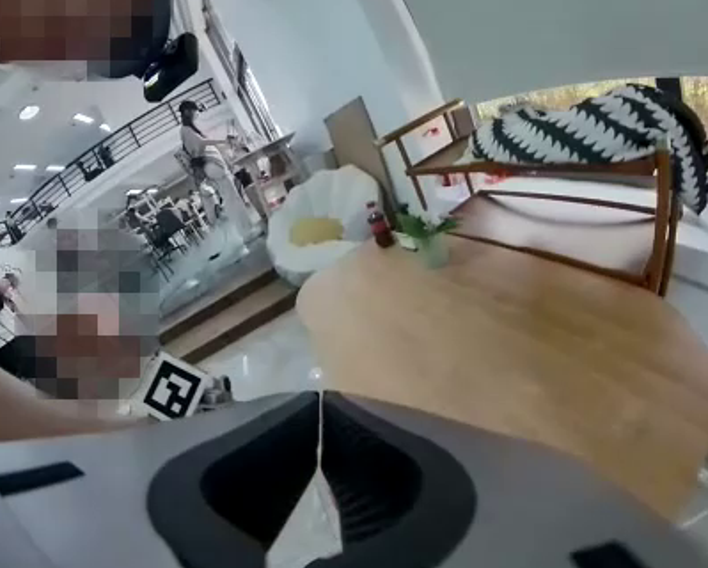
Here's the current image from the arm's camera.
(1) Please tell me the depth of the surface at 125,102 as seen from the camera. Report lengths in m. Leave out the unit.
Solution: 4.36
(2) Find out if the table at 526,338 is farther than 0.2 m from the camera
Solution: Yes.
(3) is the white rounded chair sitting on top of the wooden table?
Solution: no, the white chair is on the floor beyond the table.
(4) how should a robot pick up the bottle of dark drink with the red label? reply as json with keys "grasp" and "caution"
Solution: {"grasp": "close the jaws around the sides of the bottle and keep it upright", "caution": "don't squeeze too hard or knock the plant next to it"}
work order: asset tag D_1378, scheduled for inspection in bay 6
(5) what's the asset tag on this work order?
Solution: it's D_1378
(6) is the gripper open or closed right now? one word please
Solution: closed
